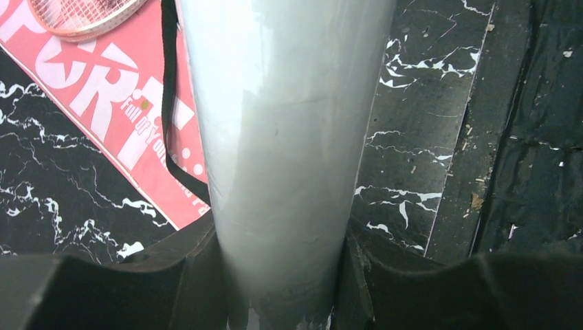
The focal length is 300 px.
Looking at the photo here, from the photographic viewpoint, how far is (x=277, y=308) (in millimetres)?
96

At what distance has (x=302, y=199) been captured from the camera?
76mm

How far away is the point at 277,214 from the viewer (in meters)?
0.08

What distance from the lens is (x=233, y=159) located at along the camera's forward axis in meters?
0.07

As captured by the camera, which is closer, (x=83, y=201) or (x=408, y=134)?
(x=408, y=134)

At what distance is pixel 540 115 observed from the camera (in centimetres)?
24.0

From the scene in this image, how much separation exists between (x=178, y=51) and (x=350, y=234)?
0.32 metres

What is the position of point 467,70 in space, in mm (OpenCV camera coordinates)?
(158, -85, 257)

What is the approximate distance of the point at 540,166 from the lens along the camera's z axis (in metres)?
0.23

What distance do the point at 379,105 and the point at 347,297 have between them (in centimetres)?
21.8

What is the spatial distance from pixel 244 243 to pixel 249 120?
0.122 ft

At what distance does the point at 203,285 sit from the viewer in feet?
0.27

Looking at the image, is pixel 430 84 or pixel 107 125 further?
pixel 107 125

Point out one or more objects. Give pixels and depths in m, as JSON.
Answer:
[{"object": "tube", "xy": [282, 137], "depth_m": 0.068}]

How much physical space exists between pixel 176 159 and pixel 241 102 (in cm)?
27.8

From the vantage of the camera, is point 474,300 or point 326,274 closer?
point 474,300

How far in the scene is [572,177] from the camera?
227 mm

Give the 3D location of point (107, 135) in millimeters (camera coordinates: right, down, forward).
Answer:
(-216, -40, 358)
